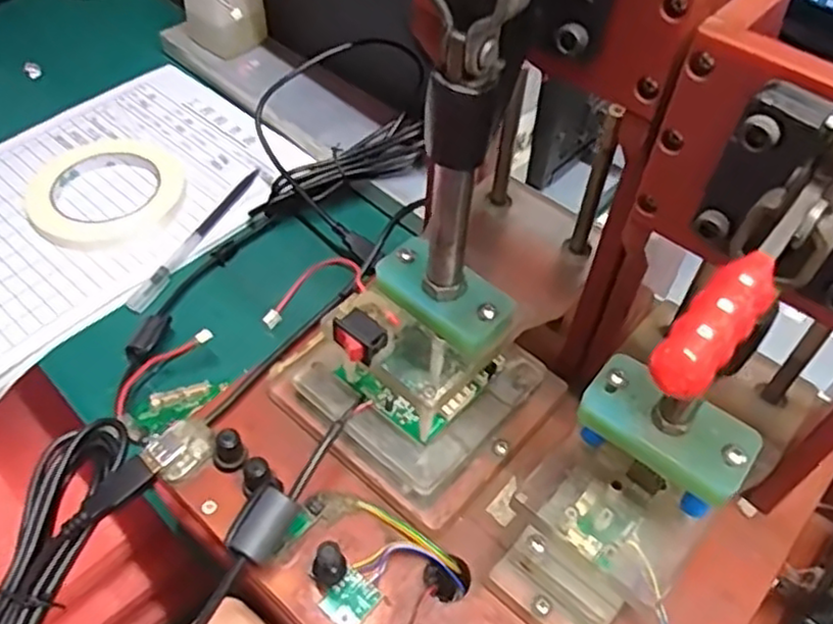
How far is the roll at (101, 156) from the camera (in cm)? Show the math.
Edges: (26, 217), (183, 165)
Real size across the line of sight ≈ 12.7 cm
Size in pixels = sqrt((183 - 26)^2 + (217 - 165)^2) = 165 px
Focal length ≈ 710 px
Distance = focal length * real size / size in pixels = 710 * 12.7 / 165 = 54.6 cm
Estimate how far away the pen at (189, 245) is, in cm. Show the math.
Edges: (259, 172), (128, 309)
Real size across the line of sight ≈ 14.3 cm
Size in pixels = sqrt((259 - 128)^2 + (309 - 172)^2) = 190 px
Distance = focal length * real size / size in pixels = 710 * 14.3 / 190 = 53.4 cm
